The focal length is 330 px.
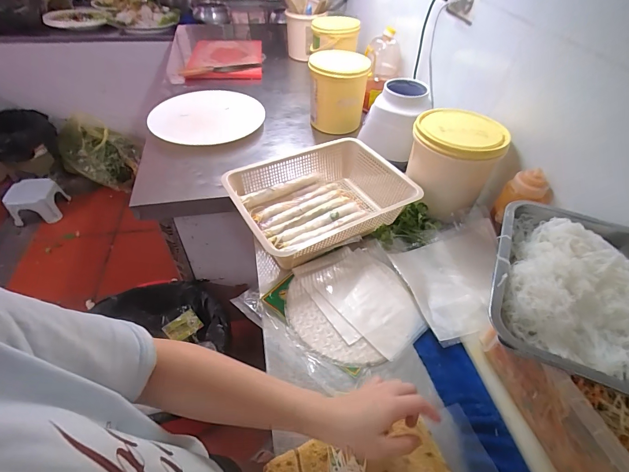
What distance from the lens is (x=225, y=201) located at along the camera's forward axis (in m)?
0.803

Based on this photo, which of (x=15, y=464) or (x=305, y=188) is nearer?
(x=15, y=464)

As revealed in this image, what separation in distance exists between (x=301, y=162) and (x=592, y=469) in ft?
2.153

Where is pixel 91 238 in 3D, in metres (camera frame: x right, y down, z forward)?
(-1.178, 0.013, 1.731)

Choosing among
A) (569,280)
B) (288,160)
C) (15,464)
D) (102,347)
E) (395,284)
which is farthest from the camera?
(288,160)

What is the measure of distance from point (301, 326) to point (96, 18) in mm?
1751

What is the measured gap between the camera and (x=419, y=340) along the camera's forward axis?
522 millimetres

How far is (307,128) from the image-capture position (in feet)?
3.384

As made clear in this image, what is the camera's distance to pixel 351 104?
99.0 centimetres

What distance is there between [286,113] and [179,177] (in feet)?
1.478

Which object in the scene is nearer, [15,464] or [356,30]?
[15,464]

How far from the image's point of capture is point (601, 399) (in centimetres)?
37.4

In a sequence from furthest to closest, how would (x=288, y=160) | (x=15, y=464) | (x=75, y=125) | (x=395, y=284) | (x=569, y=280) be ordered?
(x=75, y=125) > (x=288, y=160) > (x=395, y=284) > (x=569, y=280) > (x=15, y=464)

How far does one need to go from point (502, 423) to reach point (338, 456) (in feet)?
0.744

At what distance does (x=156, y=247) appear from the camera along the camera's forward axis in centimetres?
174.2

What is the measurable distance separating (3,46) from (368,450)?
82.21 inches

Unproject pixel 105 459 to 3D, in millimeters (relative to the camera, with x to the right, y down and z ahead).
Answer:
(-128, 137, 201)

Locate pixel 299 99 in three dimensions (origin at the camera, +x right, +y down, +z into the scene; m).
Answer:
(-0.053, -0.492, 1.182)

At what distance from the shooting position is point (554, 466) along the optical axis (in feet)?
1.302

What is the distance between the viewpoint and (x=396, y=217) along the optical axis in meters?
0.685

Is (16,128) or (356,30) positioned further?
(16,128)

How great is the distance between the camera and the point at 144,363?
0.312 meters

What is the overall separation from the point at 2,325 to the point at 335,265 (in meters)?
0.472
